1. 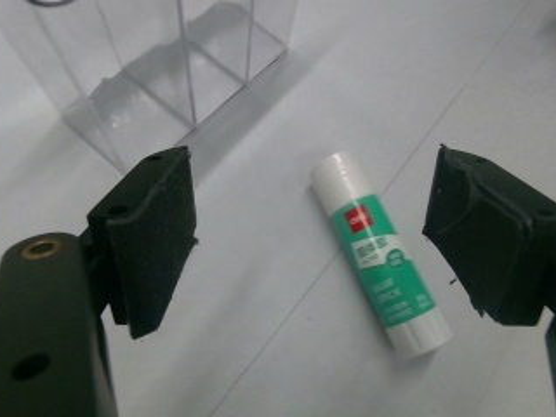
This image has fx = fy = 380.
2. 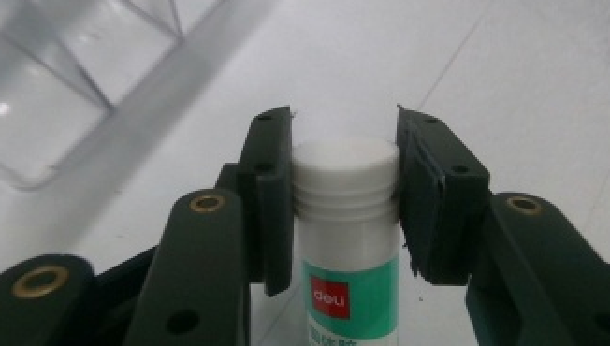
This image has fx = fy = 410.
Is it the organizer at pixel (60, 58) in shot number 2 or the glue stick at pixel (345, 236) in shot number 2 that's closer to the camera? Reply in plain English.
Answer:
Of the organizer at pixel (60, 58) in shot number 2 and the glue stick at pixel (345, 236) in shot number 2, the camera is closer to the glue stick.
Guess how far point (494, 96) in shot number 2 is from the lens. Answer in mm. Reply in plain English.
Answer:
The estimated depth of point (494, 96) in shot number 2 from the camera is 191mm.
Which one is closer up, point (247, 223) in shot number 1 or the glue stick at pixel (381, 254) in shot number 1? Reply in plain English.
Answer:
Measured from the camera, the closer of point (247, 223) in shot number 1 and the glue stick at pixel (381, 254) in shot number 1 is the glue stick at pixel (381, 254) in shot number 1.
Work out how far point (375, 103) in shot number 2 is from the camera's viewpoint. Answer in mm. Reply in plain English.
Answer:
The distance between the lens and point (375, 103) in shot number 2 is 181mm.
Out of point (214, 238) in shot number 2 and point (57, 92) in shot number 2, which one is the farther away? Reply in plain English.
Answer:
Comparing how far point (214, 238) in shot number 2 and point (57, 92) in shot number 2 are from the camera, the farther is point (57, 92) in shot number 2.
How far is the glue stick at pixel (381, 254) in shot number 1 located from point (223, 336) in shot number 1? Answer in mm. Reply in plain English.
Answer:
The estimated distance from point (223, 336) in shot number 1 to the glue stick at pixel (381, 254) in shot number 1 is 79mm.
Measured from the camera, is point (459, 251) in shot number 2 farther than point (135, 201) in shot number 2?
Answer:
no
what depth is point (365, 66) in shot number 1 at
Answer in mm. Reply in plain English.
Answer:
Point (365, 66) in shot number 1 sits 238mm from the camera.
